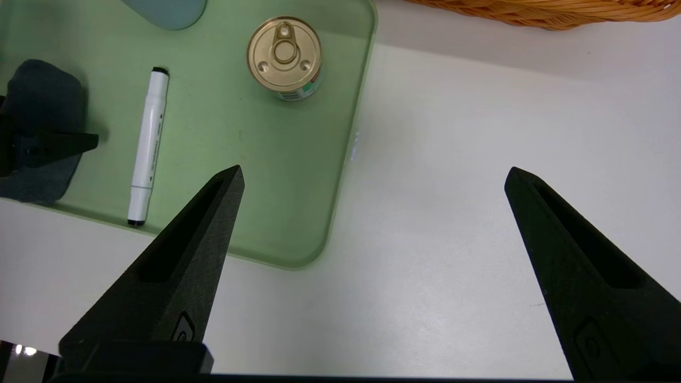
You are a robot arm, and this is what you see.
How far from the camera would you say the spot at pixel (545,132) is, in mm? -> 314 millimeters.
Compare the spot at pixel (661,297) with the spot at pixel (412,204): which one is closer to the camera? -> The spot at pixel (661,297).
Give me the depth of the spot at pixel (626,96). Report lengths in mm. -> 310 millimeters.
